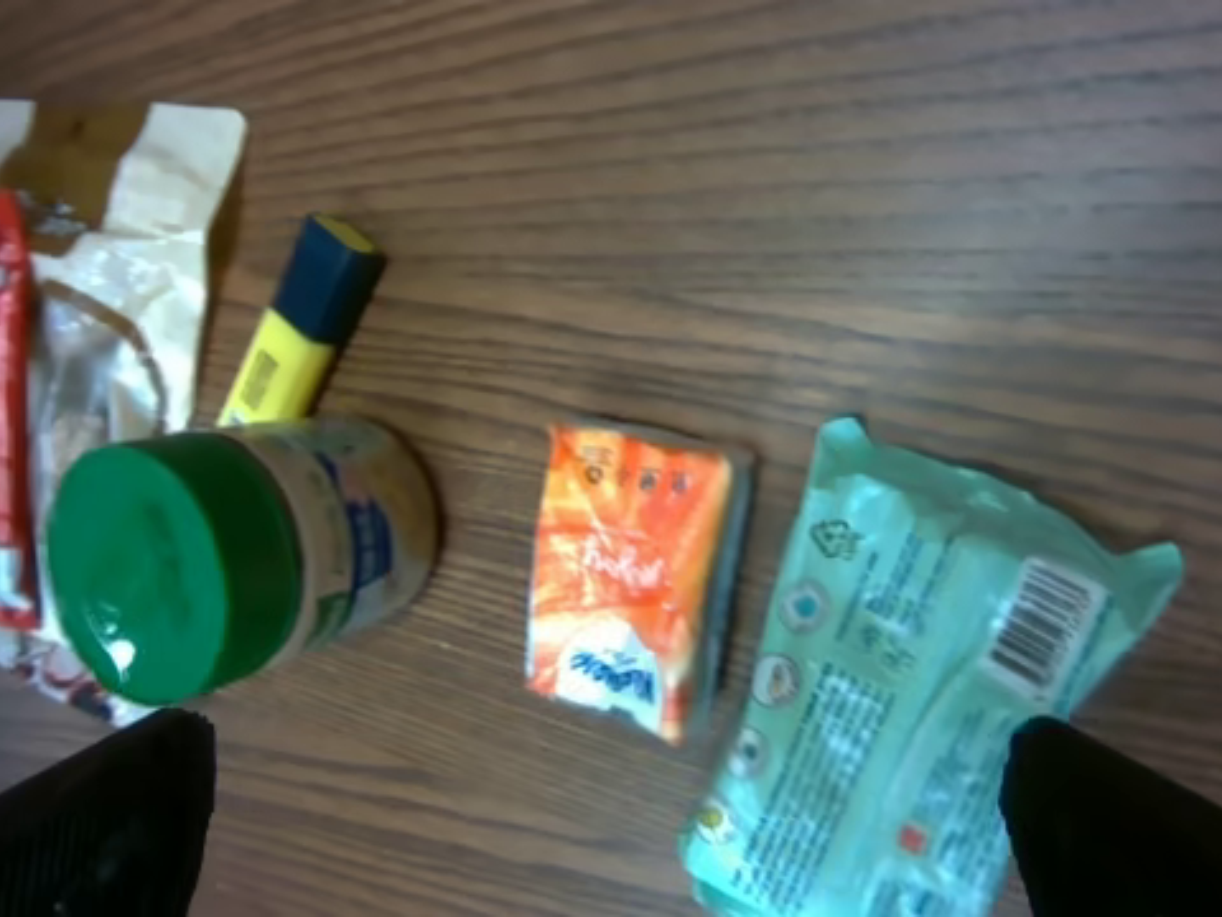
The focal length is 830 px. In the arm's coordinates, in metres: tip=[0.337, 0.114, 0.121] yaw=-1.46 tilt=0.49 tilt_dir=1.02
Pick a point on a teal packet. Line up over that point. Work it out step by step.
Teal packet: at (958, 612)
Spot straight below the gripper: (797, 548)
Offset right in the image ≈ 0.036 m
Offset up in the image ≈ -0.011 m
Image right, in the arm's axes = (cos(yaw), sin(yaw)) = (cos(-1.46), sin(-1.46)) = (0.111, -0.994)
Image up, in the arm's axes = (-sin(yaw), cos(yaw)) = (0.994, 0.111)
Move = offset right · image right + offset up · image up = 0.036 · (0.111, -0.994) + (-0.011) · (0.994, 0.111) = (-0.007, -0.037) m
Goal = tip + move = (0.337, 0.114) + (-0.007, -0.037) = (0.330, 0.077) m
Distance to move = √((-0.007)² + (-0.037)²) = 0.038 m
Lined up already (within 0.02 m)? 0.038 ≥ 0.02, so no
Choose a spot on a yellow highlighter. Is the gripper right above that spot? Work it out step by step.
Yellow highlighter: at (334, 266)
Spot straight below the gripper: (797, 548)
Offset right in the image ≈ -0.141 m
Offset up in the image ≈ 0.070 m
Image right, in the arm's axes = (cos(yaw), sin(yaw)) = (cos(-1.46), sin(-1.46)) = (0.111, -0.994)
Image up, in the arm's axes = (-sin(yaw), cos(yaw)) = (0.994, 0.111)
Move = offset right · image right + offset up · image up = -0.141 · (0.111, -0.994) + 0.070 · (0.994, 0.111) = (0.054, 0.148) m
Goal = tip + move = (0.337, 0.114) + (0.054, 0.148) = (0.391, 0.262) m
Distance to move = √(0.054² + 0.148²) = 0.158 m
Lined up (within 0.02 m)? 0.158 ≥ 0.02, so no
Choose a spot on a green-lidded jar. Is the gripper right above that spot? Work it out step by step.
Green-lidded jar: at (240, 536)
Spot straight below the gripper: (797, 548)
Offset right in the image ≈ -0.118 m
Offset up in the image ≈ 0.002 m
Image right, in the arm's axes = (cos(yaw), sin(yaw)) = (cos(-1.46), sin(-1.46)) = (0.111, -0.994)
Image up, in the arm's axes = (-sin(yaw), cos(yaw)) = (0.994, 0.111)
Move = offset right · image right + offset up · image up = -0.118 · (0.111, -0.994) + 0.002 · (0.994, 0.111) = (-0.011, 0.118) m
Goal = tip + move = (0.337, 0.114) + (-0.011, 0.118) = (0.326, 0.232) m
Distance to move = √((-0.011)² + 0.118²) = 0.119 m
Lined up (within 0.02 m)? 0.119 ≥ 0.02, so no
